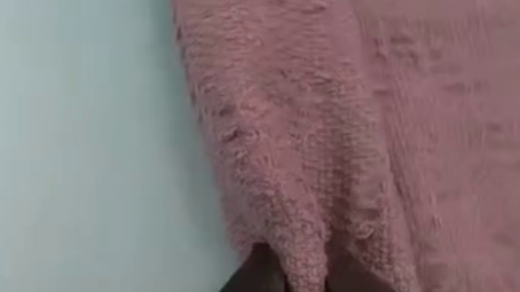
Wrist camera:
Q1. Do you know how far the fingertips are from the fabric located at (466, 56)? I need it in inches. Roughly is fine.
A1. approx. 3in

